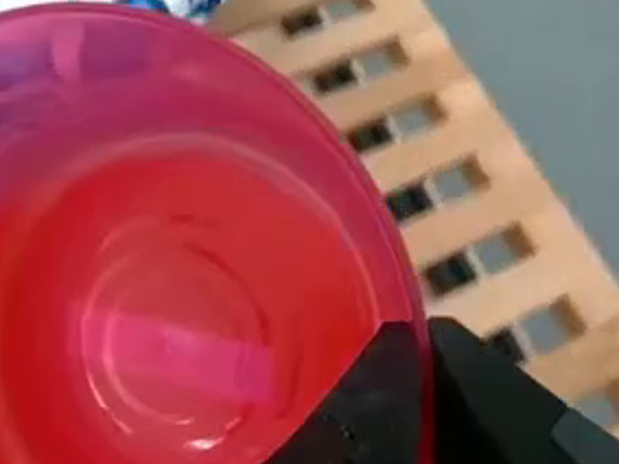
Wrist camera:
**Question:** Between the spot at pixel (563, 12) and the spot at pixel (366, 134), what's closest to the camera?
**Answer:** The spot at pixel (366, 134).

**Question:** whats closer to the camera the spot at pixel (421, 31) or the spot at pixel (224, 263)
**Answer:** The spot at pixel (224, 263).

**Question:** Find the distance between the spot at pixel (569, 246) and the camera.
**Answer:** 21.3 cm.

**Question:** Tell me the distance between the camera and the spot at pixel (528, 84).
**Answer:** 134.2 cm.

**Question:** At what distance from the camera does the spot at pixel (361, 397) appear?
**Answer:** 7.7 cm.

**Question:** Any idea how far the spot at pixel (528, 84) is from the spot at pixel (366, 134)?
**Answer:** 120.1 cm.

